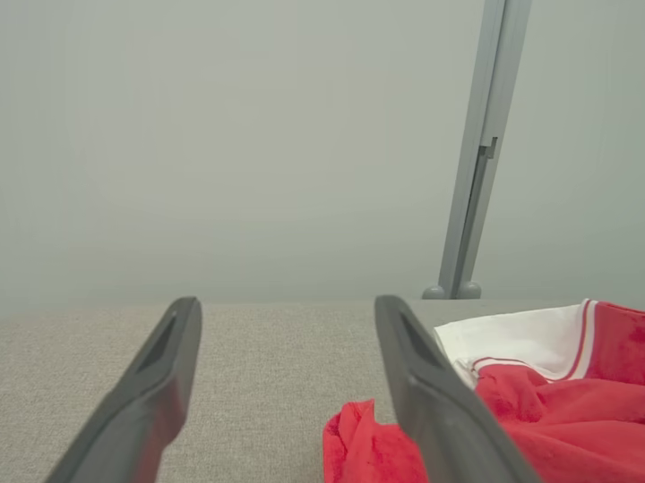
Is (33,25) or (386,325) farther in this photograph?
(33,25)

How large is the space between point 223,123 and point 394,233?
1.101ft

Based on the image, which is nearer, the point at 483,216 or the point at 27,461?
the point at 27,461

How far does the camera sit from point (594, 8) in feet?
2.219

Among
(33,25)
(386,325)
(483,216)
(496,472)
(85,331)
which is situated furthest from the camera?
(483,216)

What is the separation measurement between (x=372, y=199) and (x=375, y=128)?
11.4 cm

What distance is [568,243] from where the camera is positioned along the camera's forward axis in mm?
821

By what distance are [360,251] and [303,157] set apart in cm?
19.2

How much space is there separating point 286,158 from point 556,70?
43.6 cm

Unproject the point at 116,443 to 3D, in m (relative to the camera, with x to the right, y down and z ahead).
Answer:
(-0.031, 0.031, 0.062)

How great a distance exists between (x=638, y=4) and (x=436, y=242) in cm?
45.6

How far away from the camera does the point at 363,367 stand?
363 millimetres

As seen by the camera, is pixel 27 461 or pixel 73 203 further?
pixel 73 203

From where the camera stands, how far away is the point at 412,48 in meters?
0.668

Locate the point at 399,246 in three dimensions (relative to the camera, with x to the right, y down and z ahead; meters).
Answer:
(0.134, 0.010, 0.782)

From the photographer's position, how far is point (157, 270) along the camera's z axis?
74.6cm

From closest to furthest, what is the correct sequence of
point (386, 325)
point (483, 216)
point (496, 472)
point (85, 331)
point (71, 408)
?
1. point (496, 472)
2. point (386, 325)
3. point (71, 408)
4. point (85, 331)
5. point (483, 216)

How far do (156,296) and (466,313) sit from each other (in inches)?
21.03

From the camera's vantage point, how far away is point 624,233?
0.823m

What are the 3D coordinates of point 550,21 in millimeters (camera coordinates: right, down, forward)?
(334, -322, 679)

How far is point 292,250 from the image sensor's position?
762 millimetres

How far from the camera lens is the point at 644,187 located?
2.594 ft

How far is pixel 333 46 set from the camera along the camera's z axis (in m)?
0.655
